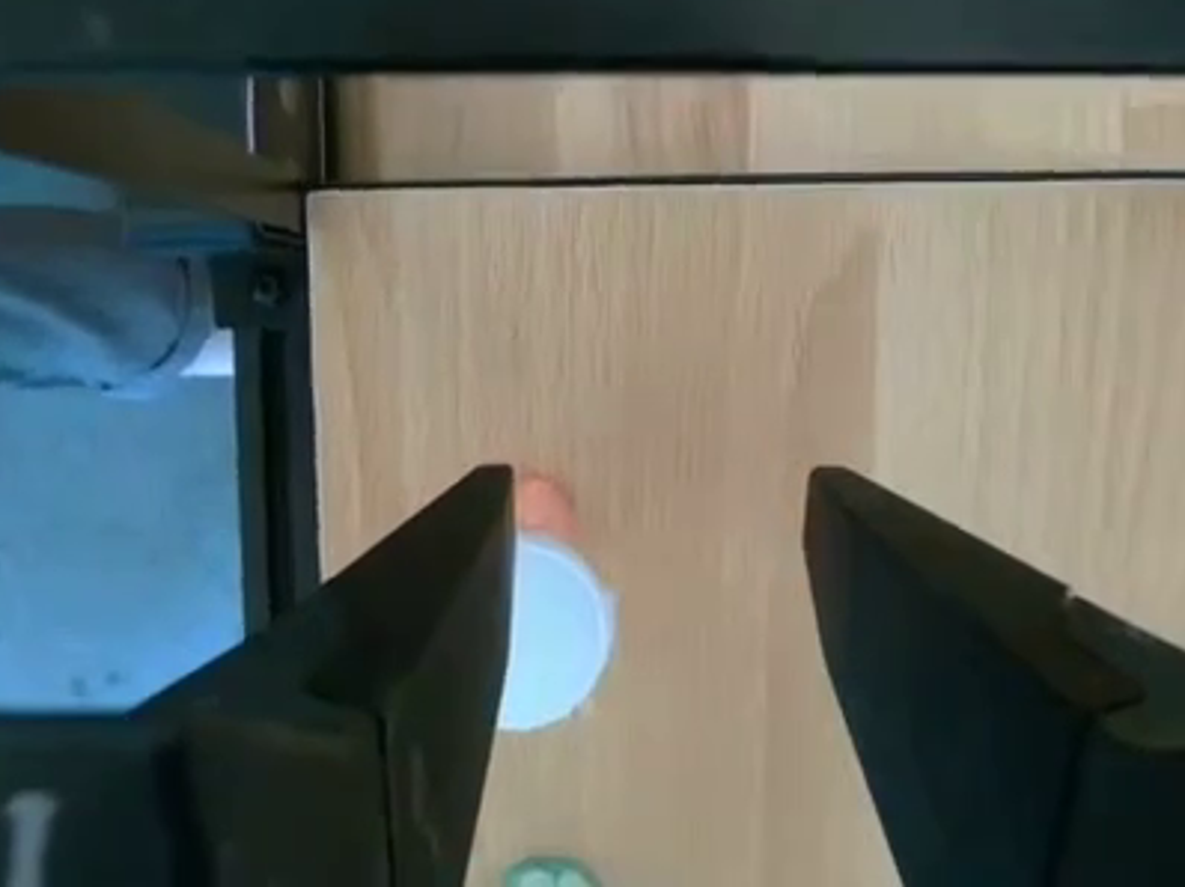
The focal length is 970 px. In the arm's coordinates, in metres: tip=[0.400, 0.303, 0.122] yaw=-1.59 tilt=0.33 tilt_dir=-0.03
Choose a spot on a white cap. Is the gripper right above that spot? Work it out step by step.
White cap: pixel (561, 599)
Spot straight below the gripper: (631, 431)
Offset right in the picture: about -0.013 m
Offset up in the picture: about -0.015 m
Picture right, in the arm's axes = (cos(yaw), sin(yaw)) = (cos(-1.59), sin(-1.59)) = (-0.019, -1.000)
Picture up, in the arm's axes = (-sin(yaw), cos(yaw)) = (1.000, -0.019)
Move = offset right * picture right + offset up * picture up = -0.013 * (-0.019, -1.000) + (-0.015) * (1.000, -0.019) = (-0.015, 0.013) m
Target = tip + move = (0.400, 0.303) + (-0.015, 0.013) = (0.385, 0.316) m
Distance to move = sqrt((-0.015)^2 + 0.013^2) = 0.01985 m
Lined up (within 0.02 m)? 0.01985 < 0.02, so yes
